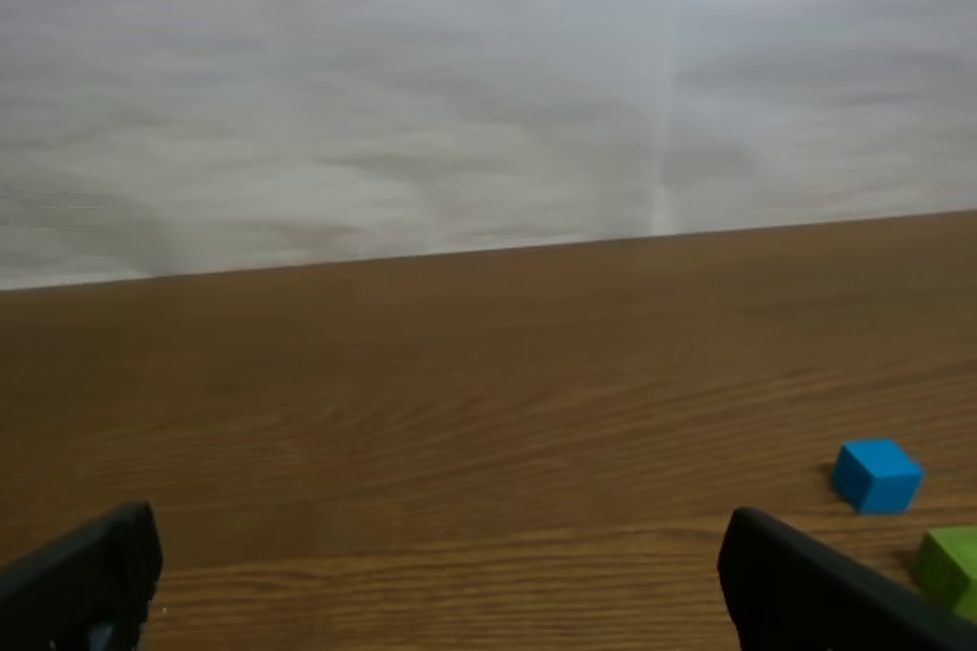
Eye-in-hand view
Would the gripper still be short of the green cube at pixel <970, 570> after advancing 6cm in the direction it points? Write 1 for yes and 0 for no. 1
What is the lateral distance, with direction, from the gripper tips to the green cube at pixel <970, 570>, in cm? right 22.2
